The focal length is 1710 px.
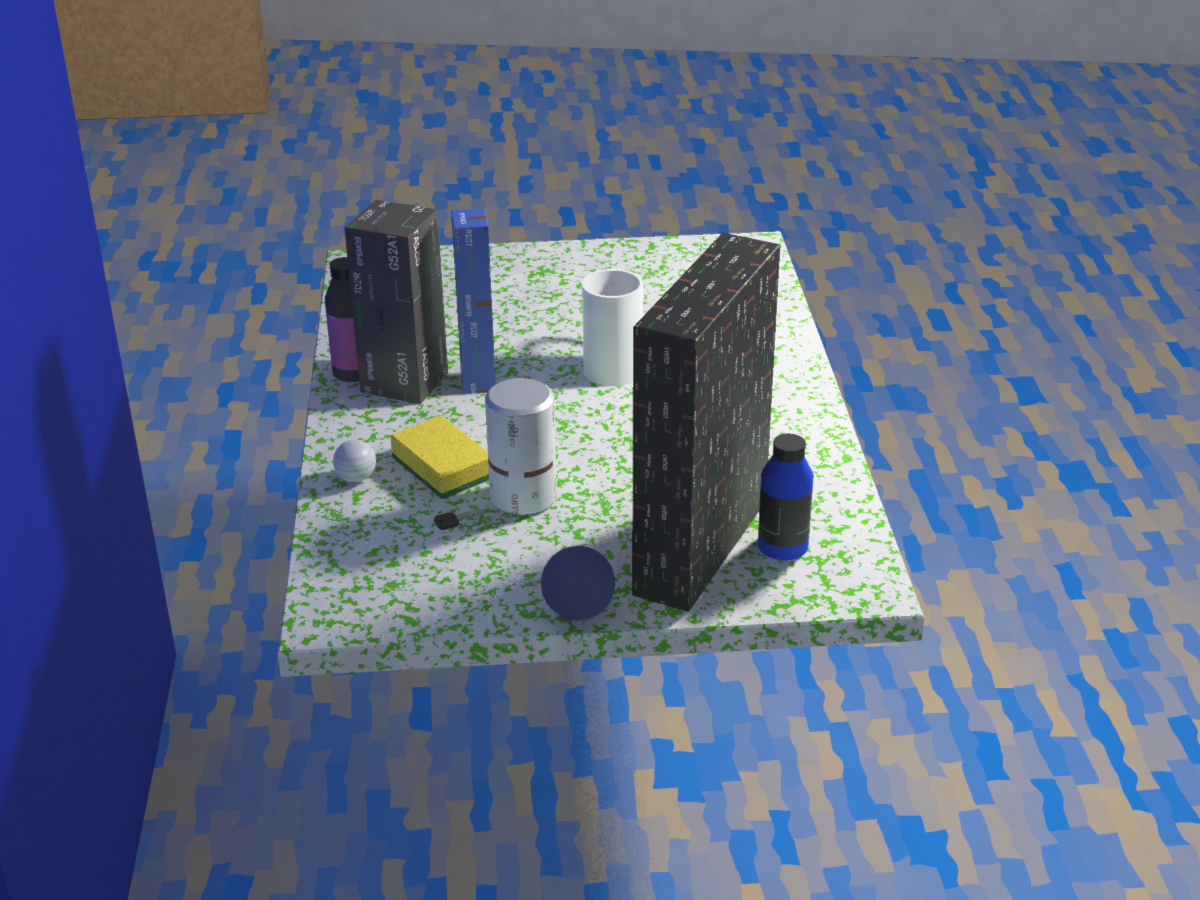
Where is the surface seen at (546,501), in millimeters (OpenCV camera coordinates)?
(-52, 50, 1675)

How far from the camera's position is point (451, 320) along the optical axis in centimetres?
200.5

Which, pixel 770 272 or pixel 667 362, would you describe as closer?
pixel 667 362

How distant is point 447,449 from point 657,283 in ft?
1.52

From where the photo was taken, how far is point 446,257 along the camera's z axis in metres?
2.14

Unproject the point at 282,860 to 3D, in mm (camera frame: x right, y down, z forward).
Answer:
(-404, 522, 2174)

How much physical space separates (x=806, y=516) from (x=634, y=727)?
857mm

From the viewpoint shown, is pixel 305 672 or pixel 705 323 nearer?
pixel 705 323

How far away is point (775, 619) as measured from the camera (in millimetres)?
1539

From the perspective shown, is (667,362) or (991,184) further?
(991,184)

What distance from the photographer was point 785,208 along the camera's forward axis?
3.75 metres

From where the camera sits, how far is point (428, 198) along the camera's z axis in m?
3.81

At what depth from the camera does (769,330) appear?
1.57 meters

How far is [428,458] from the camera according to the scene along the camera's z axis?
5.611ft

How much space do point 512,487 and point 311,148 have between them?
2.58 m

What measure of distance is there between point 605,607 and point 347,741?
0.94 m

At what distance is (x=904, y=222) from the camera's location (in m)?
3.69
